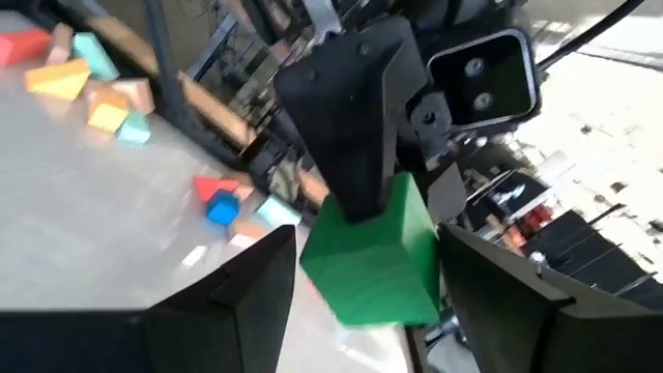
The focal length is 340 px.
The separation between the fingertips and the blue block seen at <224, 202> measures 33 cm.
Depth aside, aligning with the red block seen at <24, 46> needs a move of 33 cm left and 7 cm up.
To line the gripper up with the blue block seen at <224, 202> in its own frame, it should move 14 cm left and 11 cm down.
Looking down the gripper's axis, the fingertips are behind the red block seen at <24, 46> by 28 cm.
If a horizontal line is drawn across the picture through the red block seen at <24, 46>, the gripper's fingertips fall below it.
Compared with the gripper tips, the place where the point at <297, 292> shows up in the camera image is lower.
